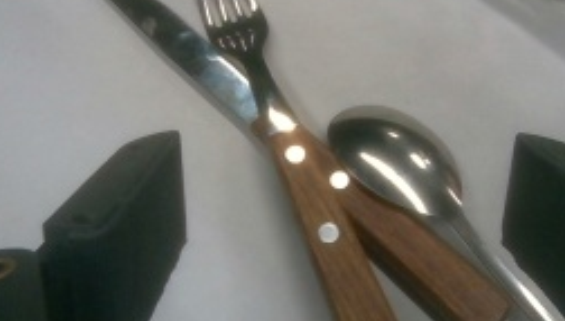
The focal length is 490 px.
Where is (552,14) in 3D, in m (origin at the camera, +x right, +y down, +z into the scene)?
(0.109, -0.059, 0.188)

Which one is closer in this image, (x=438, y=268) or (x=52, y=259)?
(x=52, y=259)

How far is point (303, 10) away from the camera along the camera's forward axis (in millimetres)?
199

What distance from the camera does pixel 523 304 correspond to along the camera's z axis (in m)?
0.15

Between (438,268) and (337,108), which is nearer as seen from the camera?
(438,268)

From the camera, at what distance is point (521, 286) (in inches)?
5.85

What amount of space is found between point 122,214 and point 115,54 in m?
0.14

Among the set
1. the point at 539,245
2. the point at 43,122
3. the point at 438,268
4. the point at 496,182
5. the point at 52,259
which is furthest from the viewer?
the point at 43,122

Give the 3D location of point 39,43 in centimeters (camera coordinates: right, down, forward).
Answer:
(-10.1, -4.9, 20.2)

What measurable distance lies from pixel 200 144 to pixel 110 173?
0.316ft

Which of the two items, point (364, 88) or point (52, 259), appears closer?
point (52, 259)

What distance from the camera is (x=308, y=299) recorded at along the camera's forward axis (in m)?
0.15

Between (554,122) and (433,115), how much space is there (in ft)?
0.14

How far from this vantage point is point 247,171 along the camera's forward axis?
0.565ft

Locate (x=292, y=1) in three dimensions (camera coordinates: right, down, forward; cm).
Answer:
(0.4, -6.7, 20.2)

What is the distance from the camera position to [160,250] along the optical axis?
3.44 inches

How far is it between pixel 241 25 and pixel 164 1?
0.125 feet

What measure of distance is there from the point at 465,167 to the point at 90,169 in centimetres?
13.2

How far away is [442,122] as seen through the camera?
174mm

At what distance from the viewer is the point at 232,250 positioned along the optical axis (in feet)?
0.53

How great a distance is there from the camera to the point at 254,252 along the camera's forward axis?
0.16 metres

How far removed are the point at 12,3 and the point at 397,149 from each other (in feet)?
0.58

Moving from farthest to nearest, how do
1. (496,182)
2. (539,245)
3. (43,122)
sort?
(43,122) → (496,182) → (539,245)
